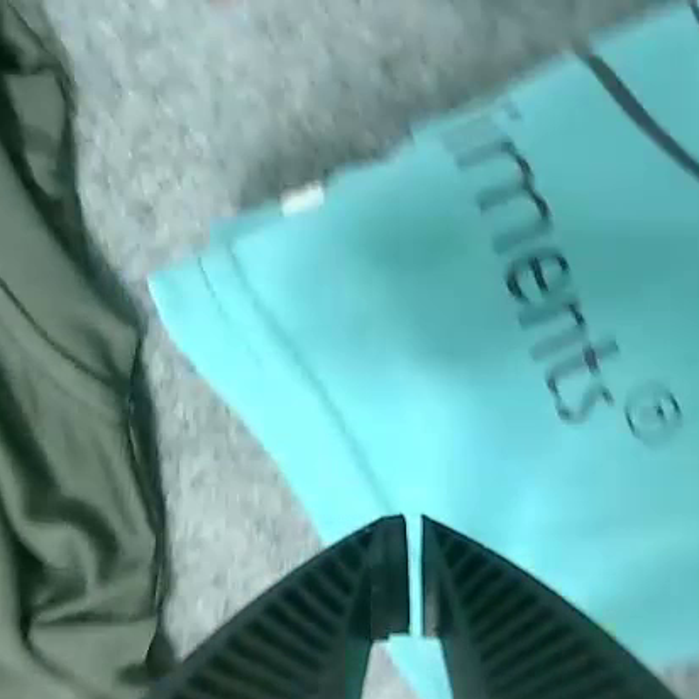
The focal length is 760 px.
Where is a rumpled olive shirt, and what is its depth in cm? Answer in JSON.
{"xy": [14, 440], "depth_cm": 19.0}
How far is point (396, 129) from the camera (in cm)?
18.6
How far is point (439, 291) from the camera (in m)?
0.161
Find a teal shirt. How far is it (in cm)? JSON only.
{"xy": [640, 339], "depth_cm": 16.3}
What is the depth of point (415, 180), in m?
0.158
